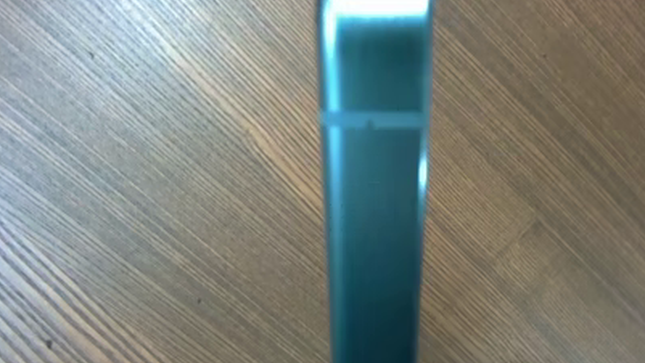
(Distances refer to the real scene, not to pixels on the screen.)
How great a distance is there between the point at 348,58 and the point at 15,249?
31.0 centimetres

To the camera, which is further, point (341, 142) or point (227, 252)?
point (227, 252)

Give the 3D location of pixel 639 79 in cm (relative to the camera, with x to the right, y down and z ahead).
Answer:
(21.4, -7.0, 33.3)

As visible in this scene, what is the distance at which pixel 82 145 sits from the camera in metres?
0.31

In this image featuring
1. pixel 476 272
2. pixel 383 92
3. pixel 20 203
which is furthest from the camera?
pixel 476 272

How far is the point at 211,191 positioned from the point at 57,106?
9.3 cm

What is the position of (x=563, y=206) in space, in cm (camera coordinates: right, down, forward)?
(16.0, 1.6, 33.0)

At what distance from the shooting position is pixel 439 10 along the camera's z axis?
322 millimetres

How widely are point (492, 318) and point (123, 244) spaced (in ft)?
0.76

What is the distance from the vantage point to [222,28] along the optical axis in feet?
1.02

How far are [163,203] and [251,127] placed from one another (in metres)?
0.07

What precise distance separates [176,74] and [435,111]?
153mm

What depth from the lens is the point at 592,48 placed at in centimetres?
33.0

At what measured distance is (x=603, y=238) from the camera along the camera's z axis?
0.33 meters

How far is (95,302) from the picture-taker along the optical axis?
0.31 meters

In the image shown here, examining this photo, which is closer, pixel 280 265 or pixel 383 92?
pixel 383 92

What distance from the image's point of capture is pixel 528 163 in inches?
12.90

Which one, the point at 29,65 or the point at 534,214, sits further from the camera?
the point at 534,214

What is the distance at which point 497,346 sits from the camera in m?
0.33

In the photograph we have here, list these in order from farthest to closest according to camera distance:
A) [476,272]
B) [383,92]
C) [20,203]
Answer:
[476,272], [20,203], [383,92]

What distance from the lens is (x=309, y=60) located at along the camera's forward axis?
316 millimetres

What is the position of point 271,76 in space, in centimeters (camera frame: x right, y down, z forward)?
(-2.9, -6.1, 31.4)

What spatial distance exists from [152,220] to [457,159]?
0.19 m
